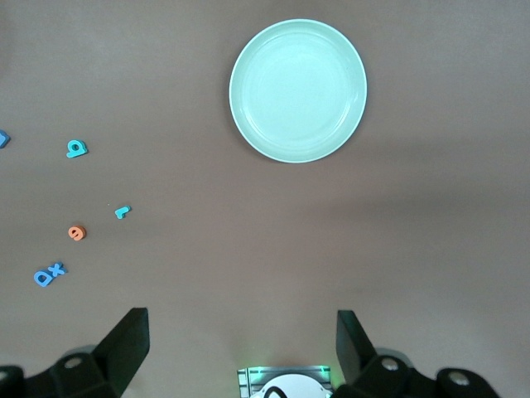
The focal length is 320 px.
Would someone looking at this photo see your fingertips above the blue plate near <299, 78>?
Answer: no
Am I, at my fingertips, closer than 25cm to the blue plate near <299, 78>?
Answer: no
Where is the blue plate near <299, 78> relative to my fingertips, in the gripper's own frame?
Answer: right 6.2cm, up 20.3cm and forward 33.4cm
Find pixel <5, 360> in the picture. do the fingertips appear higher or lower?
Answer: higher
